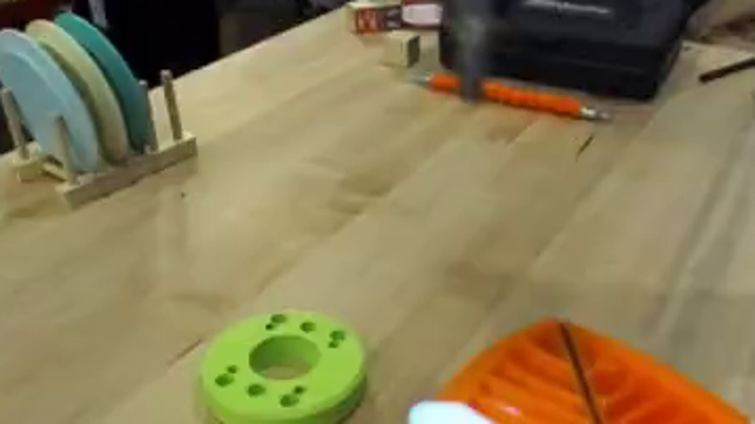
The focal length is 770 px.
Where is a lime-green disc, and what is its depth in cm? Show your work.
Position in the image: (283, 363)
Edges: (201, 374), (363, 374)
Apparent size = 363 - 201 = 162 px
Physical size: about 8.6 cm
Depth = focal length * physical size / apparent size = 770 * 8.6 / 162 = 40.9 cm
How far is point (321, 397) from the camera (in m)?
0.39
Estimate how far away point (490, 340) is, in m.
0.46
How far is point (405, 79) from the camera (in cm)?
81.4
